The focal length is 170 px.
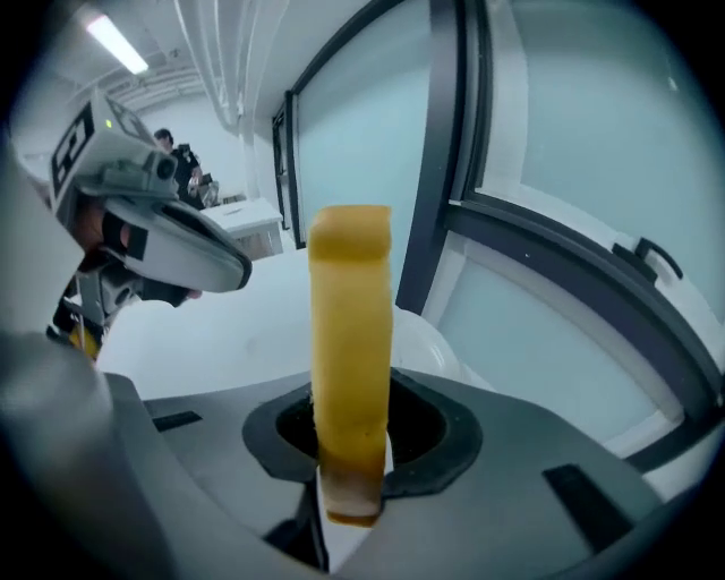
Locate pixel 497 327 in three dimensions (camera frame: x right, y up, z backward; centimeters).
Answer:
(37.8, -11.5, -40.6)

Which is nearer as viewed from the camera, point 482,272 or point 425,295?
point 482,272

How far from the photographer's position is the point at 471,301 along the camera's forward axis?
0.46m

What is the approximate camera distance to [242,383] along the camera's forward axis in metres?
0.16

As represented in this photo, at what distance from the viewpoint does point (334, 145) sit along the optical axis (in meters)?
0.79

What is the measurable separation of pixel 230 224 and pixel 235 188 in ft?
9.12

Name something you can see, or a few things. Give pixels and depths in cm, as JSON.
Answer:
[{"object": "plate", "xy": [428, 341], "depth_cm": 22.5}]

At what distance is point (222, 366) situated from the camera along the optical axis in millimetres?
175

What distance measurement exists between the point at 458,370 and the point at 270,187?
2912mm

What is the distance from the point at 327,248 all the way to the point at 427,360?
0.667 ft

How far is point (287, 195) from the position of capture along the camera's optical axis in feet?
6.69

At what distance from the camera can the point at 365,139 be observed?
0.59m

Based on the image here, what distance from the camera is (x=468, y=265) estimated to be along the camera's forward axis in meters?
0.44

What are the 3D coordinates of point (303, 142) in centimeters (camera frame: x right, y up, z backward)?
(-51.7, 123.1, -114.6)

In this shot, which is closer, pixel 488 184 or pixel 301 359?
pixel 301 359

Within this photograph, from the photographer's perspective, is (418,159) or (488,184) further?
(418,159)

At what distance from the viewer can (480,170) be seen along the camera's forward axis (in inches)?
12.21

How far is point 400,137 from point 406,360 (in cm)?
65.7
